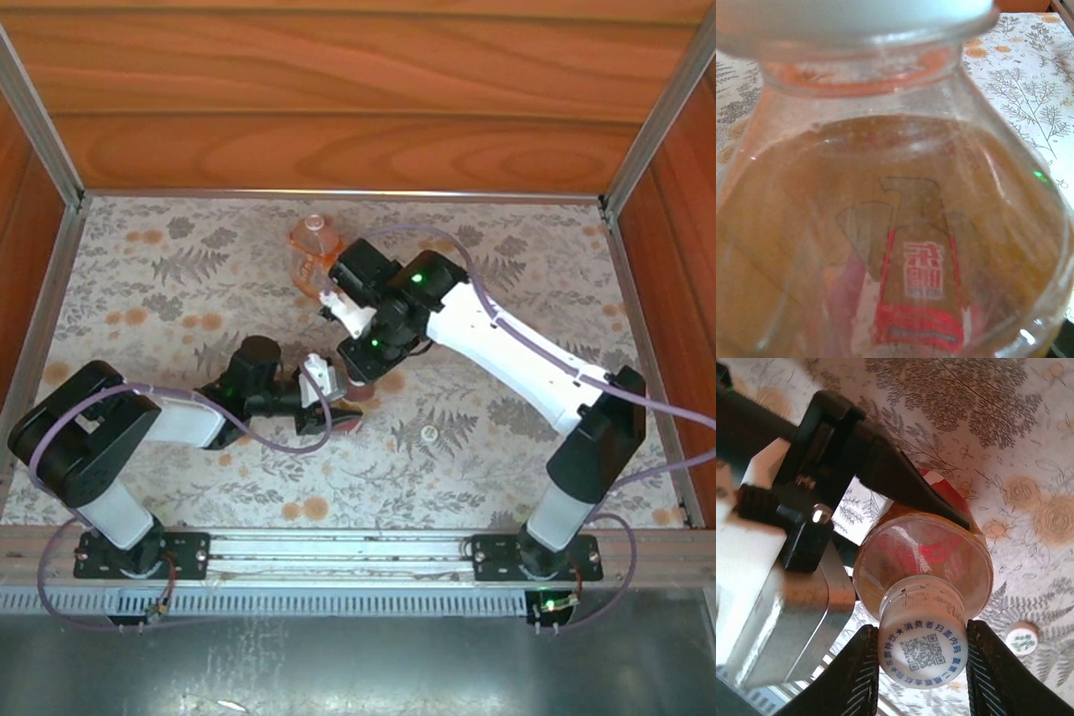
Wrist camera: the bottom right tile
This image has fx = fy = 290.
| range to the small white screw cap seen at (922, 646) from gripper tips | 0.007 metres |
